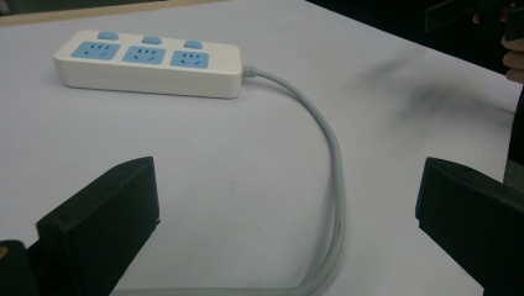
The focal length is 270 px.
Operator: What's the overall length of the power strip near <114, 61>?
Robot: approximately 16.4cm
